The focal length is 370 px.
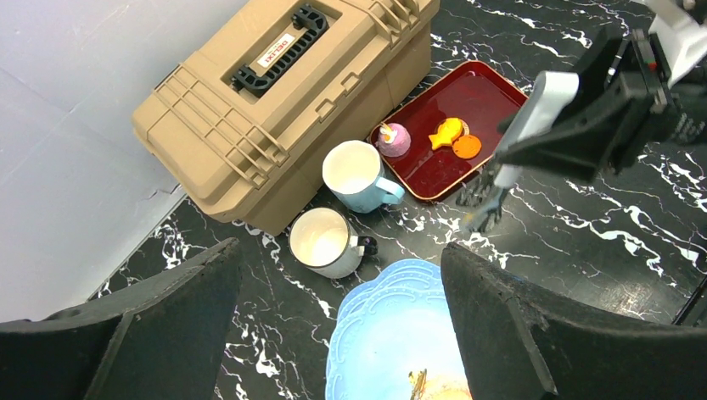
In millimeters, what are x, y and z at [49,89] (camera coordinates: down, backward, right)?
(-150, -482, -411)

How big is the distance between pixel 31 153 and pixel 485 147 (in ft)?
2.203

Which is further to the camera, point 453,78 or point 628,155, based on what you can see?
point 453,78

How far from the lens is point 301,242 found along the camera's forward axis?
0.506 meters

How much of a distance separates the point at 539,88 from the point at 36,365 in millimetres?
330

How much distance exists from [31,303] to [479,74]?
0.877 metres

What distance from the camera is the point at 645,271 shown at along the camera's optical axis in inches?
18.65

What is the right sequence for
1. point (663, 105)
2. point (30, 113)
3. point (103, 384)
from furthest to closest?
point (30, 113), point (663, 105), point (103, 384)

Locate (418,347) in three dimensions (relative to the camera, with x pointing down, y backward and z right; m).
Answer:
(0.128, -0.316, 0.056)

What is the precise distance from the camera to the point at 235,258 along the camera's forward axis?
14.0 cm

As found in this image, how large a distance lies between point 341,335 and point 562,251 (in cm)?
35.3

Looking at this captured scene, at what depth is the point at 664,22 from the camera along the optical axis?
0.238 m

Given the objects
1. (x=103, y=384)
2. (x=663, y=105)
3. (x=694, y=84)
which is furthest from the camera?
(x=694, y=84)

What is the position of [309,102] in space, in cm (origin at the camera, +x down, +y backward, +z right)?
(-12.4, -46.7, -5.7)

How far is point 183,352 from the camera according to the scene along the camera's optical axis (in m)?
0.095

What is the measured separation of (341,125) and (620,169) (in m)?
0.355

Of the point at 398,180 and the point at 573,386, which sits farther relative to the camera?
the point at 398,180

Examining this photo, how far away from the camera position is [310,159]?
0.546 metres

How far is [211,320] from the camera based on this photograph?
11.4 cm

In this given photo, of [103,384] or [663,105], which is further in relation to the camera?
[663,105]

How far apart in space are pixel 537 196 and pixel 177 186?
0.638 m

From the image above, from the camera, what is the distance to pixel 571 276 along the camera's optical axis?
492 mm

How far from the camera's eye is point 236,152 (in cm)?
43.3
